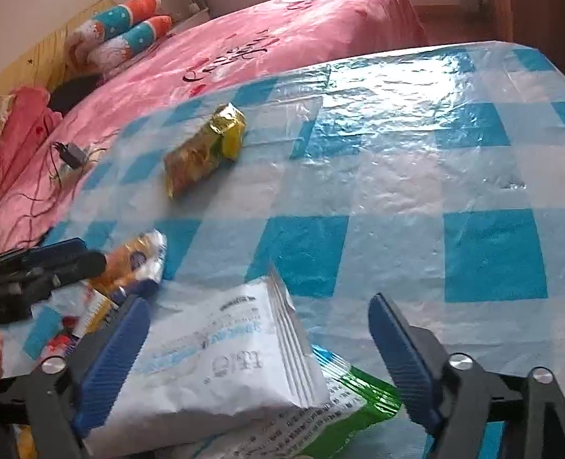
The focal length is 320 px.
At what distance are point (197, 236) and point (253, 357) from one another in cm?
13.7

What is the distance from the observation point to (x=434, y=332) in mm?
131

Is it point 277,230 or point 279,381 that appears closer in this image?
point 279,381

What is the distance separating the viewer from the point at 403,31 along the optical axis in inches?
39.89

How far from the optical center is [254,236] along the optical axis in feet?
0.69

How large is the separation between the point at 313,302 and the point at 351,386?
0.195 feet

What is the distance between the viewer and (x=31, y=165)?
1.19 m

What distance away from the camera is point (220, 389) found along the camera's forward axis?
0.10 metres

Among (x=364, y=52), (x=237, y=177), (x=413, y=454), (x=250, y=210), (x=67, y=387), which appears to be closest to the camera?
(x=67, y=387)

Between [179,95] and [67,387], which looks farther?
[179,95]

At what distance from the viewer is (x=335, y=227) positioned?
191mm

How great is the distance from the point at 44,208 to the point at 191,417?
874 mm

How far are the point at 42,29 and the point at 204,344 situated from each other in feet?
8.63

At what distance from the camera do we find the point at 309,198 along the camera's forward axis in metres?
0.21

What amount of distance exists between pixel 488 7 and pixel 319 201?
2.12 meters

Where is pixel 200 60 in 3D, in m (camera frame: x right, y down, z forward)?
(-0.265, -0.559, 0.929)

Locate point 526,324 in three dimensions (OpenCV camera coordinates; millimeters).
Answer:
(114, 45, 112)

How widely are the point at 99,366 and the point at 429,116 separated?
0.26m

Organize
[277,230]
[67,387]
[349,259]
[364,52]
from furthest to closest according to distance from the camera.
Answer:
[364,52]
[277,230]
[349,259]
[67,387]

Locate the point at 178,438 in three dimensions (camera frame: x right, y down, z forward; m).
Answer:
(-0.039, 0.082, 0.100)

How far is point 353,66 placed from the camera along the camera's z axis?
0.32m

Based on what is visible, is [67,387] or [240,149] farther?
[240,149]

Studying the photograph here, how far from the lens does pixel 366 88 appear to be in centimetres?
27.6
